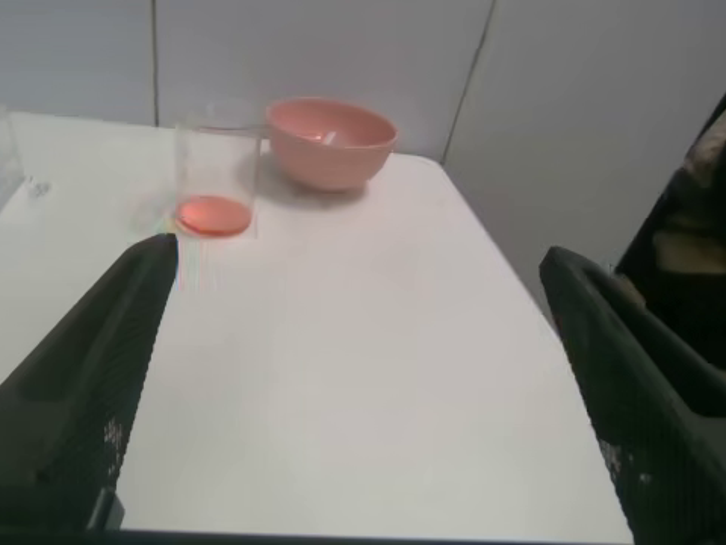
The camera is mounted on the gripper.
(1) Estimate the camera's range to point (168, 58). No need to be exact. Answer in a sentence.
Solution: The estimated depth of point (168, 58) from the camera is 57 cm.
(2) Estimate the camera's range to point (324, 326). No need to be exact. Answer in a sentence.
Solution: The estimated depth of point (324, 326) from the camera is 38 cm.
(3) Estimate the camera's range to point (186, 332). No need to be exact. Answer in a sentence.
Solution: The estimated depth of point (186, 332) from the camera is 35 cm.
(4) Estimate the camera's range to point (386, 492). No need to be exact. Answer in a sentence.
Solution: The estimated depth of point (386, 492) from the camera is 28 cm.
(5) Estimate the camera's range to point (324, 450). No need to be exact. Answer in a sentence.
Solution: The estimated depth of point (324, 450) from the camera is 30 cm.
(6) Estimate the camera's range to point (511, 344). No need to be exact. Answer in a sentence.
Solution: The estimated depth of point (511, 344) from the camera is 42 cm.
